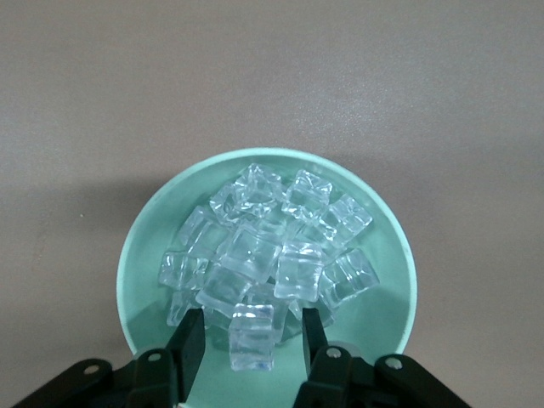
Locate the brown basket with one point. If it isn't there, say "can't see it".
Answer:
can't see it
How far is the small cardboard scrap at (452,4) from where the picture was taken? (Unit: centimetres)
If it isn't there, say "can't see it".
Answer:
can't see it
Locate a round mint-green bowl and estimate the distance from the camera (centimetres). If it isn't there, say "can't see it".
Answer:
(145,246), 15.6 cm
